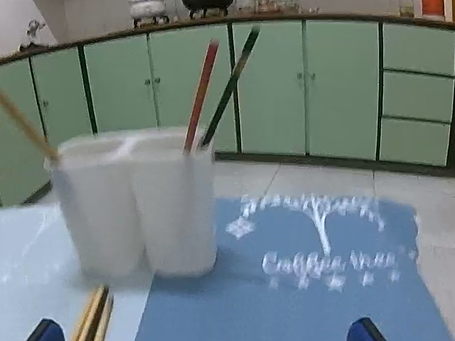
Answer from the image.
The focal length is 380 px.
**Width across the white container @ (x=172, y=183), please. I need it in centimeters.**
About 6.6 centimeters across.

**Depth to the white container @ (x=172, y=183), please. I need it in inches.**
Roughly 11.9 inches.

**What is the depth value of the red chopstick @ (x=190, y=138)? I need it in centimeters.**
Somewhere near 28.1 centimeters.

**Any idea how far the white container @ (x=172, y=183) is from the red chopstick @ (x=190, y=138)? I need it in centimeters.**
I get 4.1 centimeters.

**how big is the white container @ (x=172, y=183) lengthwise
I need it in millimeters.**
Probably 138 millimeters.

